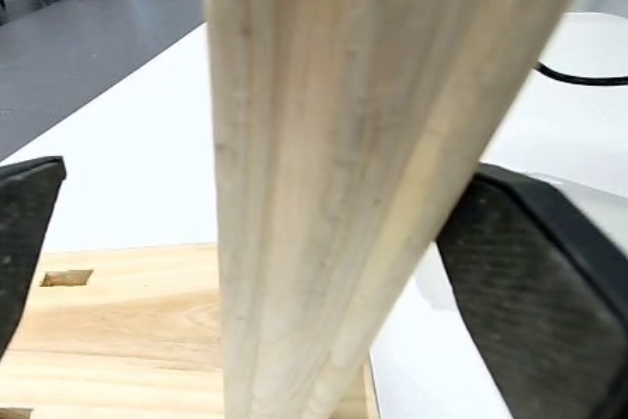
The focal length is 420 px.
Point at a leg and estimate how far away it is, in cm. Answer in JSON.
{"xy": [368, 168], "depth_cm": 6.5}
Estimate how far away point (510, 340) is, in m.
0.066
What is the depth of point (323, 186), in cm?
6.7
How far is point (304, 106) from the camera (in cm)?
6.2
